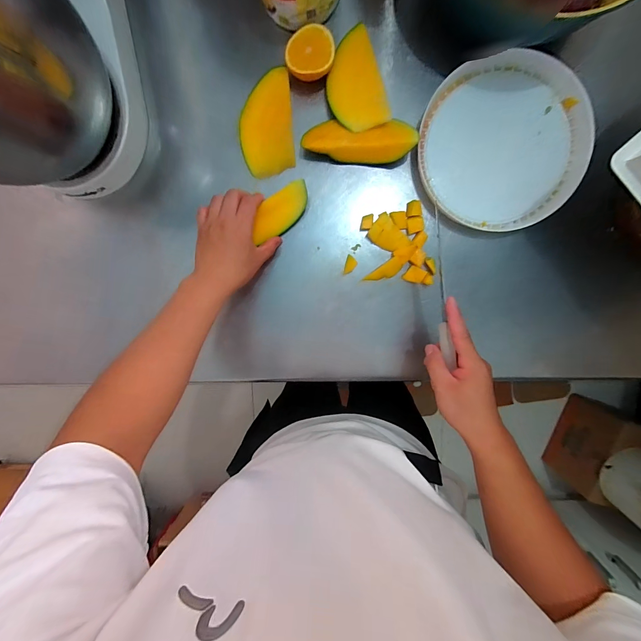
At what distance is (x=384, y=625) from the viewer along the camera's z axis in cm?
18.1

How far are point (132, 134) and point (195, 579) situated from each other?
1.693ft

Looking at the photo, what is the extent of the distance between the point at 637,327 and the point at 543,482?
1350 millimetres

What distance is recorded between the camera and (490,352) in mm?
454

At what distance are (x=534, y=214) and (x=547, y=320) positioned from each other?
0.499 ft

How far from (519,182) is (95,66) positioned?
0.544 meters

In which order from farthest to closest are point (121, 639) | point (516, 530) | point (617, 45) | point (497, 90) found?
point (617, 45)
point (497, 90)
point (516, 530)
point (121, 639)

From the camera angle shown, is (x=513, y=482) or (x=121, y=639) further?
(x=513, y=482)

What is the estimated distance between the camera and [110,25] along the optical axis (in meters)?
0.365

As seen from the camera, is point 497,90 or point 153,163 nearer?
point 497,90

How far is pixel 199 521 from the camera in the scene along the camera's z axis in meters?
0.239

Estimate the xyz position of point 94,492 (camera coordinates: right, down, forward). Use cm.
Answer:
(-16.1, 12.2, 21.9)

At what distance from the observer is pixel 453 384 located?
0.334 m

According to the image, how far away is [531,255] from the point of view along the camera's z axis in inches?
16.49

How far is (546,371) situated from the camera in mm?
458

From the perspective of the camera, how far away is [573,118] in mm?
381

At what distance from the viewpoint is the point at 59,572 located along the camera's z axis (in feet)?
0.564

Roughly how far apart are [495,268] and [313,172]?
0.283 meters

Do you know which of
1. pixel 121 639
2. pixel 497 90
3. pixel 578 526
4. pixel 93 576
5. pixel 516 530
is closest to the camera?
pixel 121 639

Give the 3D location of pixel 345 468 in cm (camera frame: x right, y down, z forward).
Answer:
(2.6, 15.6, 32.5)

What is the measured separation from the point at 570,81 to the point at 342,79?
273mm

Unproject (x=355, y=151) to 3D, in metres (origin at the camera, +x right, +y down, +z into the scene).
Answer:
(0.045, -0.212, 0.386)

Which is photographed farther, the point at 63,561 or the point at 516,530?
the point at 516,530
